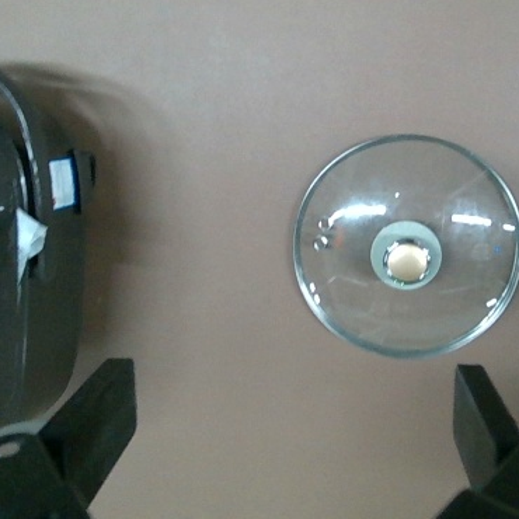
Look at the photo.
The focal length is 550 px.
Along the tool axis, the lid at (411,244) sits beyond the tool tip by 0.355 meters.
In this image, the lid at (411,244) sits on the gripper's right.
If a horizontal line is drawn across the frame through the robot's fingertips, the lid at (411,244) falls above it.
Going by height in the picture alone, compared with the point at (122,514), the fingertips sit higher.
